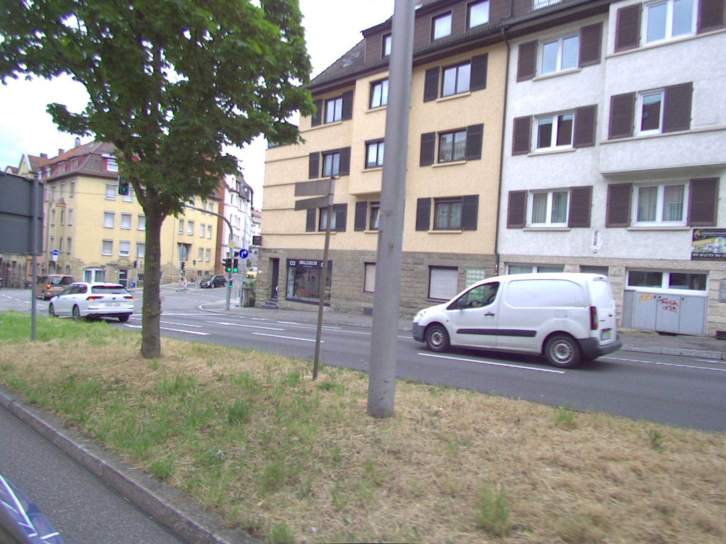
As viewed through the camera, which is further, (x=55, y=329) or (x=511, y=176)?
(x=511, y=176)

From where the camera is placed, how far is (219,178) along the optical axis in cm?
631

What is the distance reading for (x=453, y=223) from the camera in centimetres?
2065

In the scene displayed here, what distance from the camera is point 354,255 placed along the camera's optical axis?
23.9 meters

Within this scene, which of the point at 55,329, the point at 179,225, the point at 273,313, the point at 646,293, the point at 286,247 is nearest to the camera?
the point at 646,293

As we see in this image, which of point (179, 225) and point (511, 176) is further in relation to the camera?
point (179, 225)

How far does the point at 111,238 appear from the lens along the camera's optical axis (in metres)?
53.8

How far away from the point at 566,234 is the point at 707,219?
14.1ft

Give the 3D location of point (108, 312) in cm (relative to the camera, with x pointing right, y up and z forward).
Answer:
(-896, -138, 1614)

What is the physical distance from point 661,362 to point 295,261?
72.2 ft

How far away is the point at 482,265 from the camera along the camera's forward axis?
19035mm

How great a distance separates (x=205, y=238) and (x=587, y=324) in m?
61.4

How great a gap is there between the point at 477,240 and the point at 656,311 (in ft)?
39.8

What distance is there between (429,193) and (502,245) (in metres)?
4.42

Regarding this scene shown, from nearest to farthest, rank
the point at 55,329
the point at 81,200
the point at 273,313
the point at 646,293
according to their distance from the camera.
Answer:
1. the point at 646,293
2. the point at 55,329
3. the point at 273,313
4. the point at 81,200

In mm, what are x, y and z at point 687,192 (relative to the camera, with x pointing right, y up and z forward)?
(10669, 2532, 14657)

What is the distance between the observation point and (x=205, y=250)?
63.5 metres

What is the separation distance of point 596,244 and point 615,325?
968 centimetres

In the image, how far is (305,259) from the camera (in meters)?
26.5

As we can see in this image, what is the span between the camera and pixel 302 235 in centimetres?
2686

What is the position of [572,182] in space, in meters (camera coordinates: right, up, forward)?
(7.90, 3.28, 16.83)

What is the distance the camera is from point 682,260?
14486 millimetres

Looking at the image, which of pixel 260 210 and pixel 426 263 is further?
pixel 260 210
